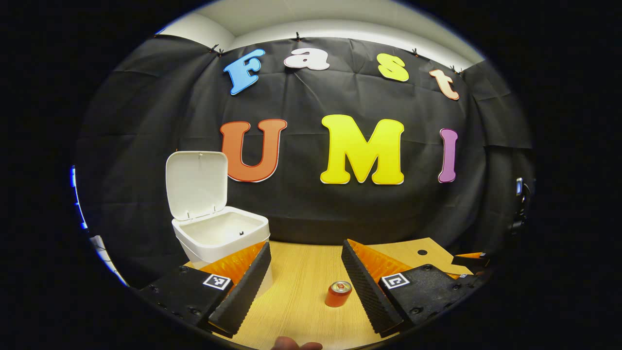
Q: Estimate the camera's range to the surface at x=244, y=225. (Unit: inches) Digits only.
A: 16.1
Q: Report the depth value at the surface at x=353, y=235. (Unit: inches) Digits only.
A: 25.1
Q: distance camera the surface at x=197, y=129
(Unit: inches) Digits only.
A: 23.2
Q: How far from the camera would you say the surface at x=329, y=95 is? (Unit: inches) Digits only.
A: 22.3
